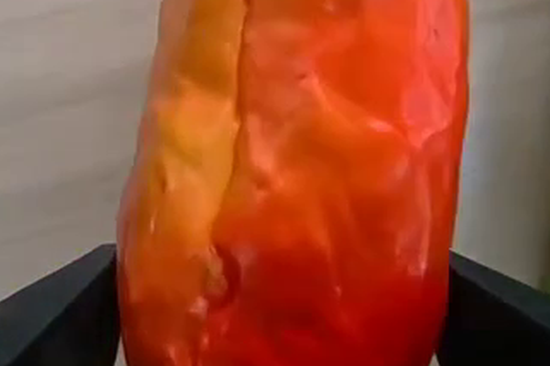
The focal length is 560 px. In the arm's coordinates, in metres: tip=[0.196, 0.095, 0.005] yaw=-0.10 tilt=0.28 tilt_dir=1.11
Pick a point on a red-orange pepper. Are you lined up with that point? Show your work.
Red-orange pepper: at (298, 122)
Going straight down, the gripper lands at: (284, 273)
Offset right in the picture ~ -0.003 m
Offset up in the picture ~ 0.029 m
Picture right, in the arm's axes = (cos(yaw), sin(yaw)) = (cos(-0.10), sin(-0.10)) = (0.995, -0.100)
Picture up, in the arm's axes = (-sin(yaw), cos(yaw)) = (0.100, 0.995)
Move = offset right * picture right + offset up * picture up = -0.003 * (0.995, -0.100) + 0.029 * (0.100, 0.995) = (0.000, 0.029) m
Target = tip + move = (0.196, 0.095) + (0.000, 0.029) = (0.196, 0.124) m
Length of the move = sqrt(0.000**2 + 0.029**2) = 0.029 m
Lined up (within 0.02 m)? 0.029 >= 0.02, so no
